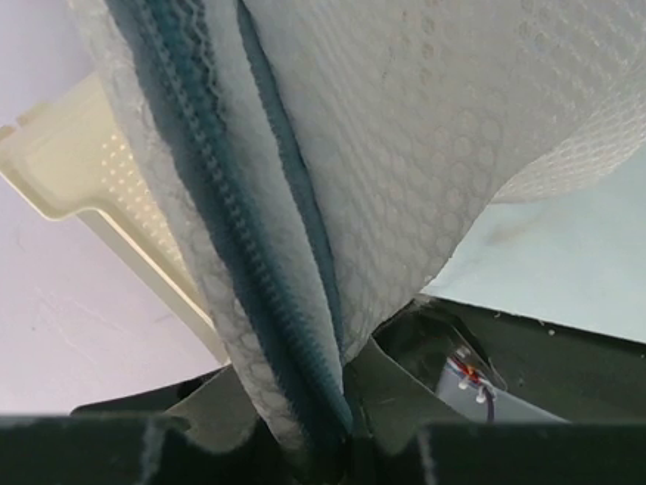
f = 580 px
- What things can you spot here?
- Mesh fabric, a cream plastic container, a dark container and gripper jaws
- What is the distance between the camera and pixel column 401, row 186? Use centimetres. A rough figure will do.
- Pixel column 401, row 186 is at a depth of 11 cm.
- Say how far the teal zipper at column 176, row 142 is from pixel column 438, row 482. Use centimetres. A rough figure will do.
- The estimated distance from pixel column 438, row 482 to the teal zipper at column 176, row 142 is 5 cm.
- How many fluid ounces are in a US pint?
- 16 fluid ounces
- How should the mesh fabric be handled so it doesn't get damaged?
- Hold it gently and keep it from snagging on any sharp edges.
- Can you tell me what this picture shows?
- A close-up of white mesh fabric with teal trim at a gripper's jaws, with a cream perforated plastic container and a dark container behind it.
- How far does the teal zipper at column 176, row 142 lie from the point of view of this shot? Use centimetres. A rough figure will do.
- The distance from the camera to the teal zipper at column 176, row 142 comes out to 7 cm.
